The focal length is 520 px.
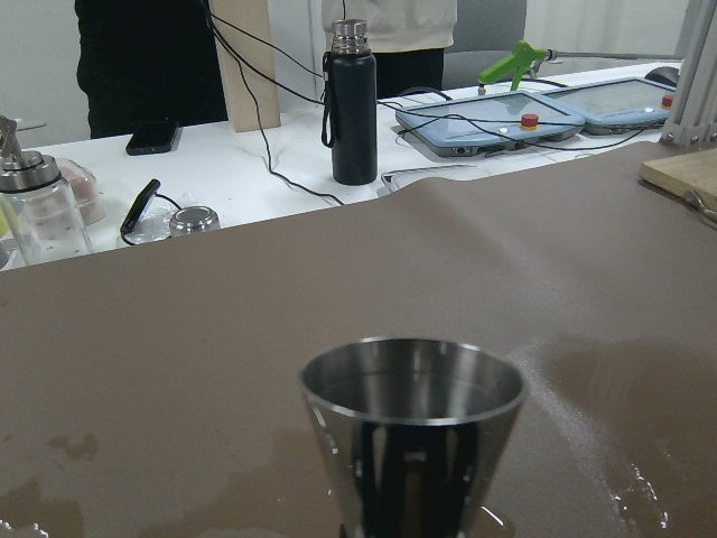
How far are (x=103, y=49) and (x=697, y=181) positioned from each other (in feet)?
4.123

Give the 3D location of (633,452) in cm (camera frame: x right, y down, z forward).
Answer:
(14.0, 9.2, 26.5)

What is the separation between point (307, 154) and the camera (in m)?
0.923

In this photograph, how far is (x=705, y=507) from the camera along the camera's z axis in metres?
0.239

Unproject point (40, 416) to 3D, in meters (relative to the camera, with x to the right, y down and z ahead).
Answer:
(-0.181, 0.082, 0.296)

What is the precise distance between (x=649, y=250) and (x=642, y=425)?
0.648 feet

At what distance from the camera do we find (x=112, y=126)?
4.337 feet

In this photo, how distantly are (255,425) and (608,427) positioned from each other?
190 mm

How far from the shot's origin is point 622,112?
98.1 centimetres

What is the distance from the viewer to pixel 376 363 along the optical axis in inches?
8.19

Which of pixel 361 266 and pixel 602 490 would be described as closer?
pixel 602 490

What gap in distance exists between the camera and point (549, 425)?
0.281m

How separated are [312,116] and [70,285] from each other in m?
0.795

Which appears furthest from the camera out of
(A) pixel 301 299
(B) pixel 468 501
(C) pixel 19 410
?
(A) pixel 301 299

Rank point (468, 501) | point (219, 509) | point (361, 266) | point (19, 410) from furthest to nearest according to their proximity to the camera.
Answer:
point (361, 266), point (19, 410), point (219, 509), point (468, 501)

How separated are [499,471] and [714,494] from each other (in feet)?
0.326

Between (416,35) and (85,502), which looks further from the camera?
(416,35)

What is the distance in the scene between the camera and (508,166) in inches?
33.62

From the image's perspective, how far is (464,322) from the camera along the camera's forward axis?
35.5cm

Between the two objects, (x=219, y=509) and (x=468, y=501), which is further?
(x=219, y=509)

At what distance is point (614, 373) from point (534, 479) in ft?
0.319

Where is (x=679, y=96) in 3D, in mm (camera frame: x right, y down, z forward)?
(364, -199, 590)

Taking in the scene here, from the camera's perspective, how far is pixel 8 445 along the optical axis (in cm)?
27.9
